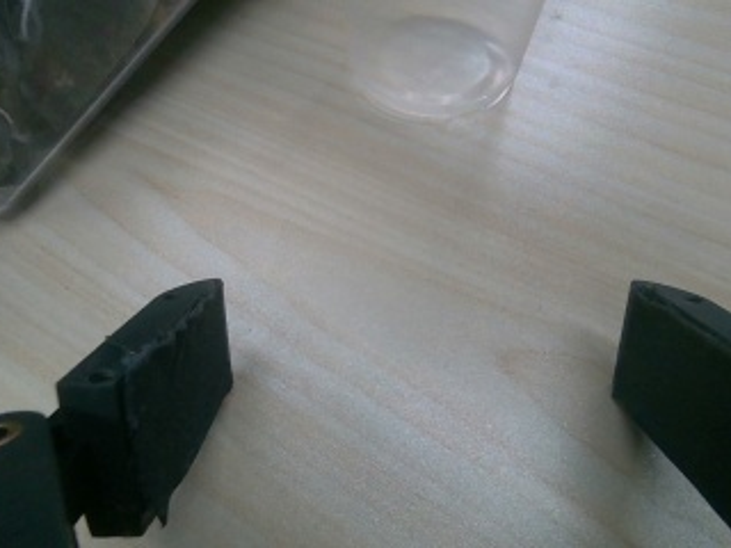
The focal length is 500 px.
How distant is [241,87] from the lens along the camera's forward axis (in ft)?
0.47

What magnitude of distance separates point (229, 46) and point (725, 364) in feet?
0.49

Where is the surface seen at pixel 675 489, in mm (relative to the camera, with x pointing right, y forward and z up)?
(58, 90, -40)

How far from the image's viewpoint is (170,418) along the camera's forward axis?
0.224ft

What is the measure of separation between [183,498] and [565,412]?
74 mm

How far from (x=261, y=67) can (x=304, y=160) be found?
4.0cm

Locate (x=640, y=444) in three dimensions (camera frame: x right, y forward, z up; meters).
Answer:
(0.053, 0.094, -0.033)

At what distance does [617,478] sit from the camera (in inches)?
3.60

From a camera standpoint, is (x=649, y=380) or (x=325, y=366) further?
(x=325, y=366)

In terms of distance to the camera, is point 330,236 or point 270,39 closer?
point 330,236

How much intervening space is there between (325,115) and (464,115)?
1.52 inches

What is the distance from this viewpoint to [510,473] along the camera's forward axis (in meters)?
0.09

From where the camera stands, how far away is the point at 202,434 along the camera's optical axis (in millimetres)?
78

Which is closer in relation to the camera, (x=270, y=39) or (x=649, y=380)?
(x=649, y=380)

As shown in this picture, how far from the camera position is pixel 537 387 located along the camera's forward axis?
100 mm

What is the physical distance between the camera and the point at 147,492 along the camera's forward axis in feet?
0.20

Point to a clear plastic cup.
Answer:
(448, 71)

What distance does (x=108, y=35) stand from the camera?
11.9cm
